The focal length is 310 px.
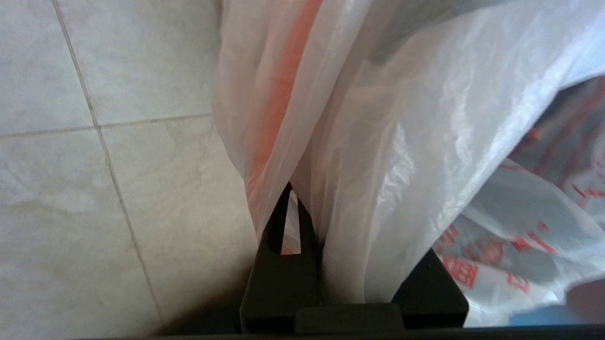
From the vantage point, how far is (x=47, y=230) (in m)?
0.351

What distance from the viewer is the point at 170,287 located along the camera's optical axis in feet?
1.596

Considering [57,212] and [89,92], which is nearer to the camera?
[89,92]

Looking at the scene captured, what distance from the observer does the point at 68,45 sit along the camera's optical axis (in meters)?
0.266

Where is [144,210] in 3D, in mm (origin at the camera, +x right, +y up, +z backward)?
(-201, -46, -390)

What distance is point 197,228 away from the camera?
1.450 ft

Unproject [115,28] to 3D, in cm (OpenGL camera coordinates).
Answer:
(-16.8, 13.1, -27.2)

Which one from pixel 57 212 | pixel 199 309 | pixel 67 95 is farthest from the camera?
pixel 199 309

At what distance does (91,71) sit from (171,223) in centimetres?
21.3

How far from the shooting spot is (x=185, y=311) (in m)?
0.535

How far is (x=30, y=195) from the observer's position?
32.2 cm

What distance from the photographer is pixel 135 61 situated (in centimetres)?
29.3

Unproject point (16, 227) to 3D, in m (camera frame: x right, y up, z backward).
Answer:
(-0.315, -0.059, -0.335)

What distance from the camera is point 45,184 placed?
1.057ft

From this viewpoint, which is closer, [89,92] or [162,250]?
[89,92]

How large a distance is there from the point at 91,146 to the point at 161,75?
0.348 ft

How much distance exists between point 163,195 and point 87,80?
0.156 meters

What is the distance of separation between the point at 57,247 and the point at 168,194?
0.142 m

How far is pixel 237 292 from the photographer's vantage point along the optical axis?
0.564m

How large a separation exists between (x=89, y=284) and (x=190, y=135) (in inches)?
10.29

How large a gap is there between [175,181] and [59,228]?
139mm

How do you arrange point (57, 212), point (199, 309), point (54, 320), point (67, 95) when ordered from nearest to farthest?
point (67, 95) → point (57, 212) → point (54, 320) → point (199, 309)

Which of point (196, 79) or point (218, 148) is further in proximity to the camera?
point (218, 148)
